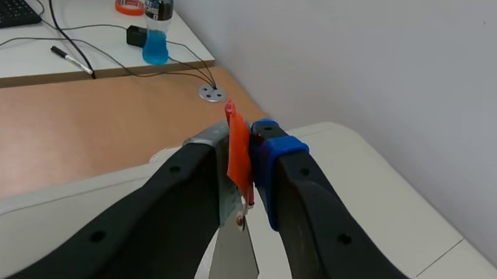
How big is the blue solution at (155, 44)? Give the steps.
Real size ~ 9.1 cm
Edges: (155, 30), (155, 64)
Size in the image = 64 - 30 = 34 px
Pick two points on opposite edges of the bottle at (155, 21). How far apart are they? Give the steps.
Real size ~ 5.7 cm
Edges: (146, 21), (169, 22)
Size in the image = sqrt((169 - 146)**2 + (22 - 21)**2) = 23 px
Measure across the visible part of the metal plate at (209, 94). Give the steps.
Real size ~ 7.4 cm
Edges: (198, 89), (225, 98)
Size in the image = sqrt((225 - 198)**2 + (98 - 89)**2) = 28 px
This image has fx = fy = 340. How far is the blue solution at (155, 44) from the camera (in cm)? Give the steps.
Depth = focal length * real size / size in the image = 340 * 9.1 / 34 = 91.0 cm
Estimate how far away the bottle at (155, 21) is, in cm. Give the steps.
Depth = focal length * real size / size in the image = 340 * 5.7 / 23 = 84.3 cm
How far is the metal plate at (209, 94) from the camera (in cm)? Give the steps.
Depth = focal length * real size / size in the image = 340 * 7.4 / 28 = 89.9 cm
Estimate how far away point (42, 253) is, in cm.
30.9
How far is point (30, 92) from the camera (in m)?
0.734
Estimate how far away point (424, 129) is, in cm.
56.9
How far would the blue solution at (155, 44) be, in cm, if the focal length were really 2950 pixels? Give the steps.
Depth = focal length * real size / size in the image = 2950 * 9.1 / 34 = 789.6 cm
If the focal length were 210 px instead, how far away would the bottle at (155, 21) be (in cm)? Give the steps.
Depth = focal length * real size / size in the image = 210 * 5.7 / 23 = 52.0 cm
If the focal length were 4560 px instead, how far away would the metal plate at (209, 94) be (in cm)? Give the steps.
Depth = focal length * real size / size in the image = 4560 * 7.4 / 28 = 1205.1 cm
